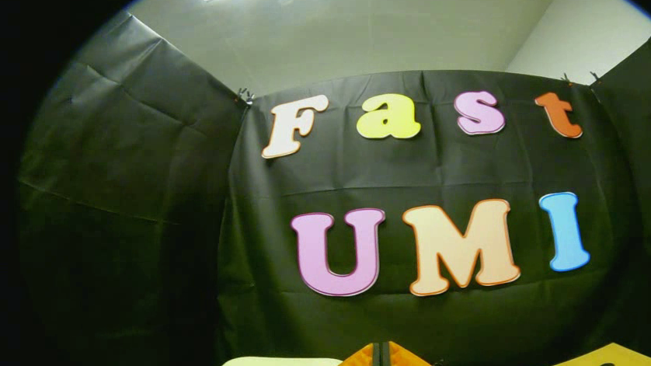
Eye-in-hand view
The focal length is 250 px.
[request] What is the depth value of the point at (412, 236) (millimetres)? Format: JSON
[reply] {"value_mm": 648}
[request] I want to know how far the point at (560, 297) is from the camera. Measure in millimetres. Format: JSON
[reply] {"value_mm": 394}
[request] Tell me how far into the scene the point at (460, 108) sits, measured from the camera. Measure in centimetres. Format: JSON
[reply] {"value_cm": 76.5}
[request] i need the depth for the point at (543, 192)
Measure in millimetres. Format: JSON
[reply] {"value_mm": 537}
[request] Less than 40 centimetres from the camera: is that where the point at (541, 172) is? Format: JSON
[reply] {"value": false}
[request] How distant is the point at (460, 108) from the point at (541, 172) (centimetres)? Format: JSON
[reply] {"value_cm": 38.6}
